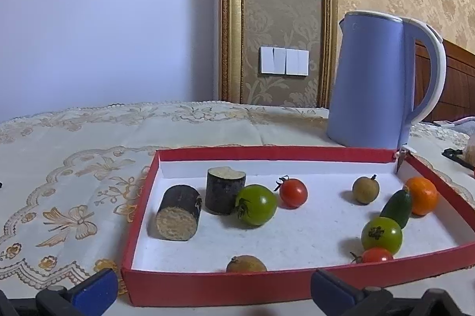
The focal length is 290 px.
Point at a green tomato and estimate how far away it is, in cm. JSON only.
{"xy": [256, 203], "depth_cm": 23.8}
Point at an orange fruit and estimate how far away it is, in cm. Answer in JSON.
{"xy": [424, 194], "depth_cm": 24.8}
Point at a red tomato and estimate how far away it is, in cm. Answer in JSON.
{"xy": [293, 193], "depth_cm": 26.9}
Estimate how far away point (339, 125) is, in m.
0.446
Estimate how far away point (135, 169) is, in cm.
35.3
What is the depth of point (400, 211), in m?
0.234
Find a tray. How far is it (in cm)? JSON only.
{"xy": [289, 256], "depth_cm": 21.9}
